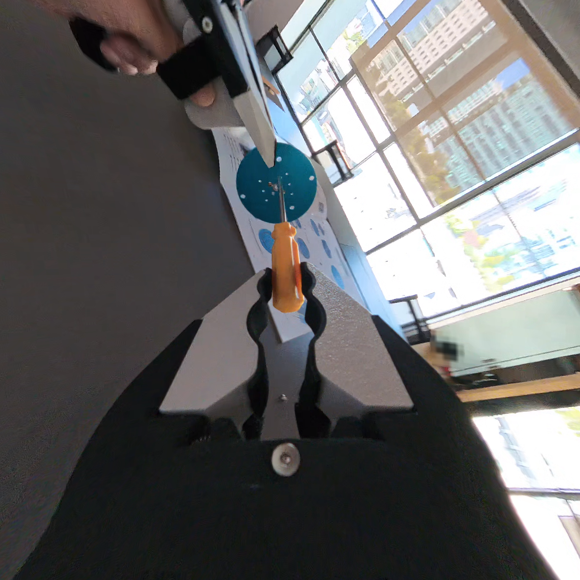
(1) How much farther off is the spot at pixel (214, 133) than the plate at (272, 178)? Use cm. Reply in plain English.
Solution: Depth-wise, the spot at pixel (214, 133) exceeds the plate at (272, 178) by 8 centimeters.
